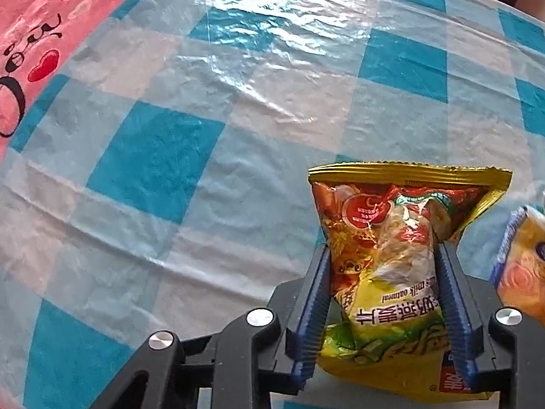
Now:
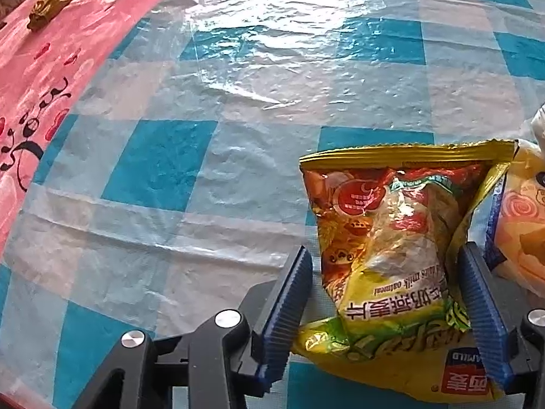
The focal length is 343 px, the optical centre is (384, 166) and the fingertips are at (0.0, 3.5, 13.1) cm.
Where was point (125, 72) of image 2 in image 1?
[128, 38]
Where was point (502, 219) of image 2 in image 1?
[502, 288]
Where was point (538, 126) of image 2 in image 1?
out of view
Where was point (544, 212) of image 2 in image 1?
[538, 285]
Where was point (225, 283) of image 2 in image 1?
[221, 312]
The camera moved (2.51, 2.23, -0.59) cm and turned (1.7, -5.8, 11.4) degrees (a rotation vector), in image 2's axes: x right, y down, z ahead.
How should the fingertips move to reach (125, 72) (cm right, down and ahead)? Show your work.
Same point in image 1: (128, 38)
Lens distortion: significant, but it mostly cancels in the depth
With the camera's turn undone = (128, 38) rotated by (-1.7, 5.8, -11.4) degrees = (163, 103)
Disparity in x = 163 - 125 = 38 px
Pixels from centre = 163 - 384 = -221 px
Depth = (focal length × move right - pixels from centre × move ahead) / disparity = (343 × 2.51 - (-221) × (-0.59)) / 38 = (860.93 - 130.39) / 38 = 730.54 / 38 = 19.2 cm
Right of the camera ≈ -19.1 cm
Down from the camera ≈ -6.9 cm
From the fingertips = (right, down, depth) - fingertips = (-19.1, -6.9, 19.2) - (0.0, 3.5, 13.1) = (-19.1, -10.4, 6.1) cm
Between the fingers? no
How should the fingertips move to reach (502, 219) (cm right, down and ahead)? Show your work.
Same point in image 1: (502, 288)
Lens distortion: too large to triangulate
Depth by eye ≈ 13.2 cm
Right of the camera ≈ 4.8 cm
Down from the camera ≈ 2.2 cm
From the fingertips = (right, down, depth) - fingertips = (4.8, 2.2, 13.2) - (0.0, 3.5, 13.1) = (4.8, -1.3, 0.1) cm
Between the fingers? maybe
